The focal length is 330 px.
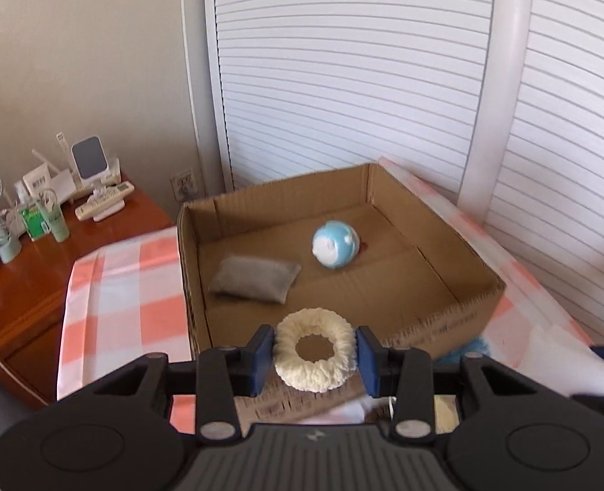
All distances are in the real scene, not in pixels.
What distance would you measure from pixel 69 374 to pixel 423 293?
38.0cm

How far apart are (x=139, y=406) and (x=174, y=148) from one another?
0.98 m

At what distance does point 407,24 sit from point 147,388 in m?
0.56

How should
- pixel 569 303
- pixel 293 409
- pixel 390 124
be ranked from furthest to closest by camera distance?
pixel 390 124 → pixel 569 303 → pixel 293 409

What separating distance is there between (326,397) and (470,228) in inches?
12.80

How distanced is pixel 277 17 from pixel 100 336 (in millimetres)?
672

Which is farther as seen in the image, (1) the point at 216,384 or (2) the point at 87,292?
(2) the point at 87,292

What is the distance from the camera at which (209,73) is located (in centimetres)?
85.0

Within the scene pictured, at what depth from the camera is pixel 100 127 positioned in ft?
2.37

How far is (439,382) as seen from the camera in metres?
0.09

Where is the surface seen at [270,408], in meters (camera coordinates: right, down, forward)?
(-0.022, 0.111, 0.207)

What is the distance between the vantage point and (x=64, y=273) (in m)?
0.46

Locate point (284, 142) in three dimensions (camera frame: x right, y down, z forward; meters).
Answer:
(-0.044, -0.249, 0.781)

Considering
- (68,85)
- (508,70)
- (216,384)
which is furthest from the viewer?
(68,85)

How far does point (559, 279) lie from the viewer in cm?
39.5

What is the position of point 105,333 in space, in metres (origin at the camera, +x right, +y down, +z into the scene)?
(-0.215, 0.094, 0.308)

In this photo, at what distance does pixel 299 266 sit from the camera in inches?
14.15

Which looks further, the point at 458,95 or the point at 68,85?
the point at 68,85

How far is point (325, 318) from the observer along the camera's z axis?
14.4 centimetres

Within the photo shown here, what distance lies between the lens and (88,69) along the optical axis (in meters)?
0.62

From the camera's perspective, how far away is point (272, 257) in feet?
1.24

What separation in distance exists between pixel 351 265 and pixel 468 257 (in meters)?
0.13

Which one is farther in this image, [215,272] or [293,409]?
[215,272]
